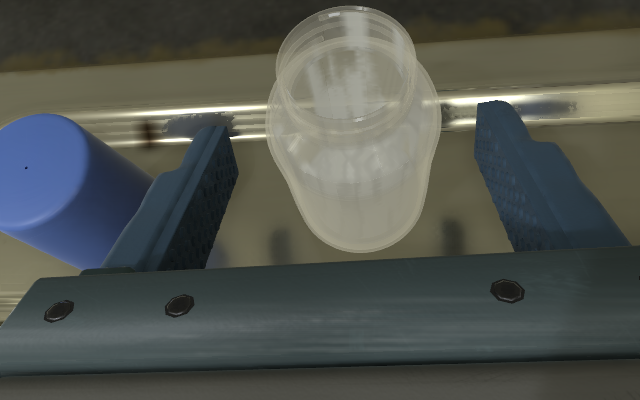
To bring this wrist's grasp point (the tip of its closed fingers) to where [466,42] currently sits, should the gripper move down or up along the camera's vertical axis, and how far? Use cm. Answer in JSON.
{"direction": "up", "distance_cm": 5.2}

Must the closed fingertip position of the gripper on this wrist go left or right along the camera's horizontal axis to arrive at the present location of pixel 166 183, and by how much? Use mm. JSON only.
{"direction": "left", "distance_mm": 54}

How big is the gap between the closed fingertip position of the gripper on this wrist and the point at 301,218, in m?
0.057

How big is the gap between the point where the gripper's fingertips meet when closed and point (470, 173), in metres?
0.070

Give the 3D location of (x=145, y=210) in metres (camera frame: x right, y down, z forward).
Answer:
(-0.046, 0.003, 0.123)

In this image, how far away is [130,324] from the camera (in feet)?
0.240

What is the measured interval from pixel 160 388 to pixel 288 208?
0.489 feet

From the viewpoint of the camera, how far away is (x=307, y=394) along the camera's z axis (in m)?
0.059

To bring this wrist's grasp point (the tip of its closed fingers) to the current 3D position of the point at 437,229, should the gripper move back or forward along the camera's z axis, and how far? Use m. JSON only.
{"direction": "forward", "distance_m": 0.036}

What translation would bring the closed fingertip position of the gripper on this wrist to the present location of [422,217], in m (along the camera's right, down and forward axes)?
(0.033, 0.028, 0.038)

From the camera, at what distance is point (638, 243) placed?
0.610ft

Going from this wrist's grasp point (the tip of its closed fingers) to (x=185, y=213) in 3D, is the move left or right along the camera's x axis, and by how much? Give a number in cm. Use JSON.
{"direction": "left", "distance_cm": 4.5}

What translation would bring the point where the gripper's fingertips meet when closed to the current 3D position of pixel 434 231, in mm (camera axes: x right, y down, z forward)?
(38, 34, 36)

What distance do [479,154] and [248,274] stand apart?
0.100 metres

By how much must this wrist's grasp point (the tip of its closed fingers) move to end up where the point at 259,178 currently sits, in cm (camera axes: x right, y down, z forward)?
(-3.8, 1.1, 5.5)

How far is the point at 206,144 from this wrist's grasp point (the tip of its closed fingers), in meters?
0.048

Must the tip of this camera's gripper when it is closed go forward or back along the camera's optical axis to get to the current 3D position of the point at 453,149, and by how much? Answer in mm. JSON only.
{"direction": "forward", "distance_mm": 48}

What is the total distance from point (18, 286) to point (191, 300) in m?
0.181

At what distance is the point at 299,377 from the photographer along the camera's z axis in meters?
0.061

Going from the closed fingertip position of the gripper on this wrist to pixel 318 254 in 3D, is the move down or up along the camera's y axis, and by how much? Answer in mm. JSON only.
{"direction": "down", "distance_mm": 44}
